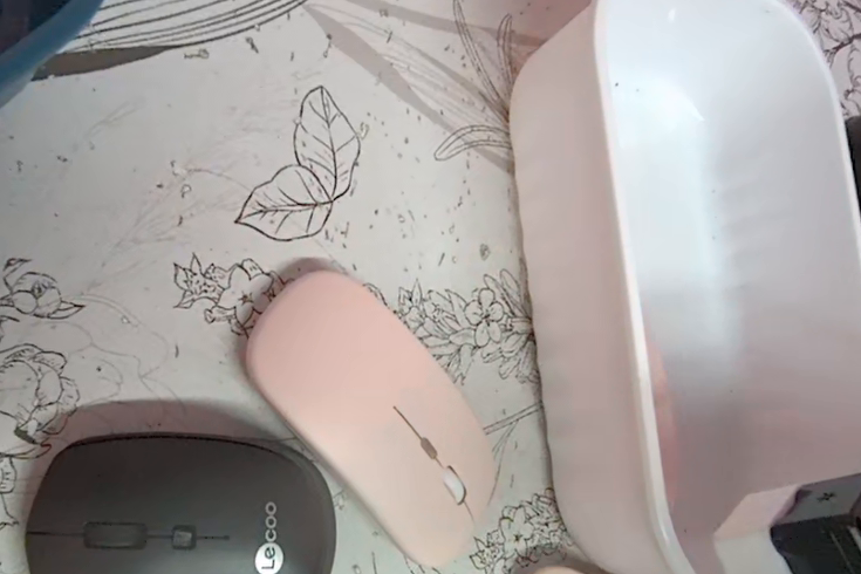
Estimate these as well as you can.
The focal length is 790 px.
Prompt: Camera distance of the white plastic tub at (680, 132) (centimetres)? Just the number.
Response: 39.7

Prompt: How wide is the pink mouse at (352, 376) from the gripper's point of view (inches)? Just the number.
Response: 2.1

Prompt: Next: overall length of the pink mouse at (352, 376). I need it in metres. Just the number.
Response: 0.108

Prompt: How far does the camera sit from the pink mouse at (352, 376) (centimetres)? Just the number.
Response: 27.3

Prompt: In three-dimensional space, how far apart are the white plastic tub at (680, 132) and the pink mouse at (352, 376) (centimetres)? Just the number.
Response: 23.6

